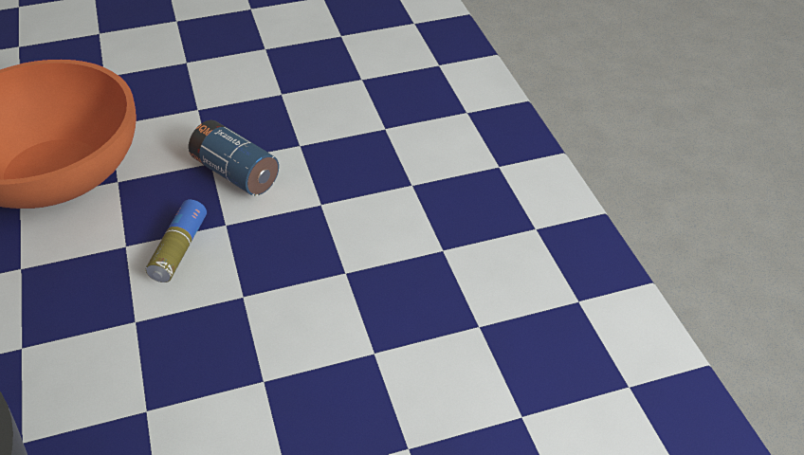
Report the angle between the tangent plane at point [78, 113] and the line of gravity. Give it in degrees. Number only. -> 46
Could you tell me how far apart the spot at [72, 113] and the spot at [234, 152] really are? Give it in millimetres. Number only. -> 120
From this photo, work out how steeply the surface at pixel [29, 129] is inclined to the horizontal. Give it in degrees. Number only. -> 39
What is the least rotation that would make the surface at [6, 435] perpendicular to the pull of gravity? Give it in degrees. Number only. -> 0
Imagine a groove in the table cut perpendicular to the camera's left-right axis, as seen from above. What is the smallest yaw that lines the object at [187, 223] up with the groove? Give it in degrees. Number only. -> 13
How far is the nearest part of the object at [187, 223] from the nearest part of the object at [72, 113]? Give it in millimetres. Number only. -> 43
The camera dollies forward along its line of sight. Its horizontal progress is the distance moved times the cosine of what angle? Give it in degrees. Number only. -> 45
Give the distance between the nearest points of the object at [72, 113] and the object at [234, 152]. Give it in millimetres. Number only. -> 31
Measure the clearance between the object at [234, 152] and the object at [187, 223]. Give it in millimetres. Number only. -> 24
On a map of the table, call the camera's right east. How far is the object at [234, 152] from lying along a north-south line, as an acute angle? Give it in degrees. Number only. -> 50
